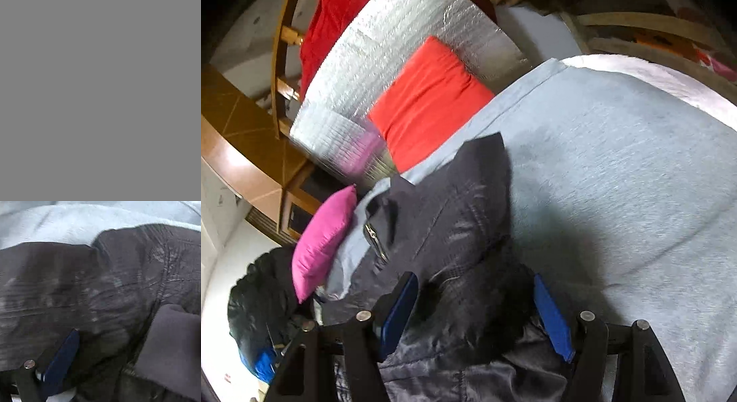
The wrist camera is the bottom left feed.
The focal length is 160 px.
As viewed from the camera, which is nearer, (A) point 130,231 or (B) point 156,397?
(B) point 156,397

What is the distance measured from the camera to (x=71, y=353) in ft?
0.34

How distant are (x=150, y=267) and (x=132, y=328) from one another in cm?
8.1

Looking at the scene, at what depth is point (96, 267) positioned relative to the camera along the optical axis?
0.572ft

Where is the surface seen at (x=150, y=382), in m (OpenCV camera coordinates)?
(0.037, 0.068, 0.119)

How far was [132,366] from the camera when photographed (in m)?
0.12

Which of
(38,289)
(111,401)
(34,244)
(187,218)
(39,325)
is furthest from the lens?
(187,218)

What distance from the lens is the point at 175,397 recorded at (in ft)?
0.38

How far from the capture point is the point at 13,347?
0.379 ft

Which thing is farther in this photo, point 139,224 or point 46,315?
point 139,224

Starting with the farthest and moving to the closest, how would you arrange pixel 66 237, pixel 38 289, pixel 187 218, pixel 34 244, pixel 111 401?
pixel 187 218 > pixel 66 237 > pixel 34 244 > pixel 38 289 > pixel 111 401

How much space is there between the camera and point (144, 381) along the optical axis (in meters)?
0.12

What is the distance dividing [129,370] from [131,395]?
0.069 ft

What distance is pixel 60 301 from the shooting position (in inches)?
5.93

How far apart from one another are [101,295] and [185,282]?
101mm

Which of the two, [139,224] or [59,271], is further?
[139,224]

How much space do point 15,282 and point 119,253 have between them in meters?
0.12

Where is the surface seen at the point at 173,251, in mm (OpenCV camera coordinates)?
(94, -66, 192)

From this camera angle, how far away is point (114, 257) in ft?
0.59

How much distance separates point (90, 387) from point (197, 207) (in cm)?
35.4

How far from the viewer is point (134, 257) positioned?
183mm

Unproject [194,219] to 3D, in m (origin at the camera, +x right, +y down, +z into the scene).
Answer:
(0.178, -0.164, 0.254)

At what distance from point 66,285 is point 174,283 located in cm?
11.7
